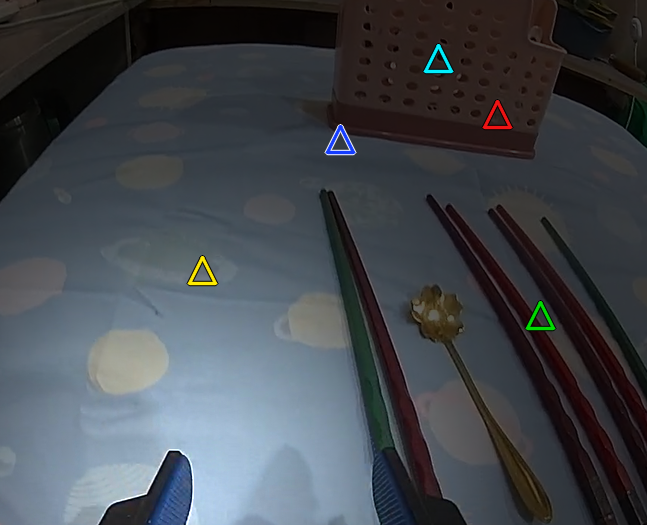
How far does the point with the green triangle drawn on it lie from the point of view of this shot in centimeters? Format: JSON {"value_cm": 23.4}
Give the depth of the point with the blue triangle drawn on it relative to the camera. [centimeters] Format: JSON {"value_cm": 35.3}
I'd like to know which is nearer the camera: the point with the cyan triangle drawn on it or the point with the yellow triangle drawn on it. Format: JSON {"value": "point with the yellow triangle drawn on it"}
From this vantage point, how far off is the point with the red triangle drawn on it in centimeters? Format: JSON {"value_cm": 35.9}
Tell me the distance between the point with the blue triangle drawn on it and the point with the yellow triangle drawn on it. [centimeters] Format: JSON {"value_cm": 17.7}
